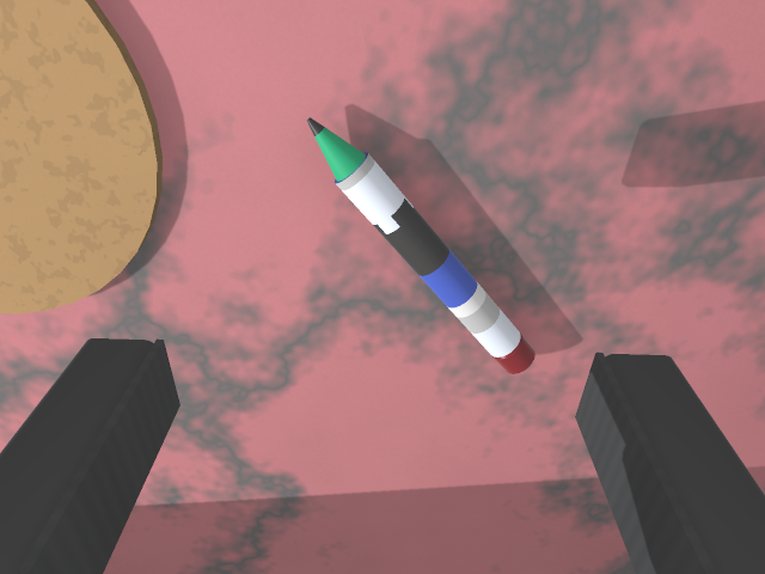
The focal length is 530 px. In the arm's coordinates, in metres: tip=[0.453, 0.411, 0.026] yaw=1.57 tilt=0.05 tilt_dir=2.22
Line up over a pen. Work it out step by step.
Pen: at (423, 249)
Going straight down, the gripper lands at: (373, 225)
Offset right in the picture ~ 0.012 m
Offset up in the picture ~ -0.002 m
Picture right, in the arm's axes = (cos(yaw), sin(yaw)) = (cos(1.57), sin(1.57)) = (0.001, 1.000)
Picture up, in the arm's axes = (-sin(yaw), cos(yaw)) = (-1.000, 0.001)
Move = offset right * picture right + offset up * picture up = 0.012 * (0.001, 1.000) + (-0.002) * (-1.000, 0.001) = (0.002, 0.012) m
New position = tip + move = (0.453, 0.411) + (0.002, 0.012) = (0.455, 0.423) m
Distance to move = sqrt(0.002**2 + 0.012**2) = 0.012 m
Lined up to begin with (within 0.02 m)? 0.012 < 0.02, so yes
